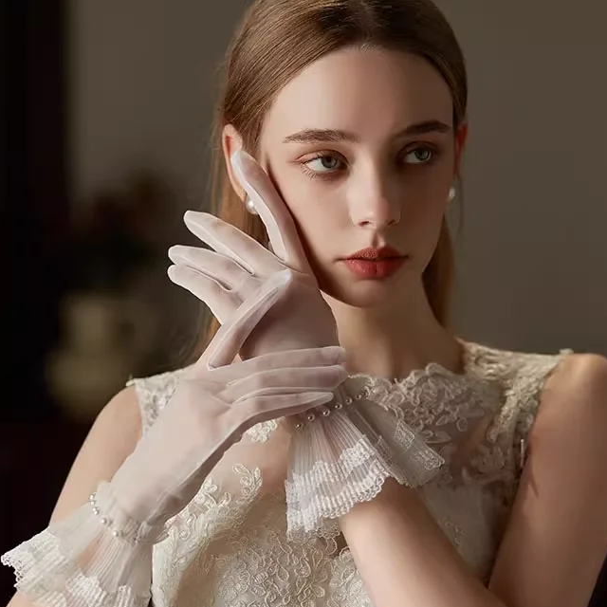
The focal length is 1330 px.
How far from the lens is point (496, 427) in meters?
1.31

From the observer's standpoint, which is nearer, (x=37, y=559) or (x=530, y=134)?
(x=37, y=559)

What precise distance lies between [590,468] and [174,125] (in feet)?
6.87

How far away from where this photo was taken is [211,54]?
124 inches

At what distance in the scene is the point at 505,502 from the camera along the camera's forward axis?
51.3 inches

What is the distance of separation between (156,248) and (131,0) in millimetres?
587

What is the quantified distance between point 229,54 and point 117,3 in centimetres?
189

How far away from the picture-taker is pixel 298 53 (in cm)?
120

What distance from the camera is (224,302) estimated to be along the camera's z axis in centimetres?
113

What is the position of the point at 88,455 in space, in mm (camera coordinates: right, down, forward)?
(-213, 151, 1318)

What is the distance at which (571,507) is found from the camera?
1.21m

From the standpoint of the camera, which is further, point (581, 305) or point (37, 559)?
point (581, 305)

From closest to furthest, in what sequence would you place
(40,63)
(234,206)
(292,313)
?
1. (292,313)
2. (234,206)
3. (40,63)

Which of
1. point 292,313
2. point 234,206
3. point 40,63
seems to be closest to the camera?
point 292,313

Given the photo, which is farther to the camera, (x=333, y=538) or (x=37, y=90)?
(x=37, y=90)

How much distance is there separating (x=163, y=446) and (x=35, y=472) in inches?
71.9

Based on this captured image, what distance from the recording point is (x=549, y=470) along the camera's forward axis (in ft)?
4.06

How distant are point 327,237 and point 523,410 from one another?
290 millimetres

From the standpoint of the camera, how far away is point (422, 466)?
1.15 metres

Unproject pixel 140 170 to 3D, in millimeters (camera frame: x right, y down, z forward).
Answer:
(-381, -312, 3132)

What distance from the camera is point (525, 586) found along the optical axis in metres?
1.16

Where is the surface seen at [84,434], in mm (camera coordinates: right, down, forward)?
(-466, 280, 2839)

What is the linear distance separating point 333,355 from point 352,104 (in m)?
0.22
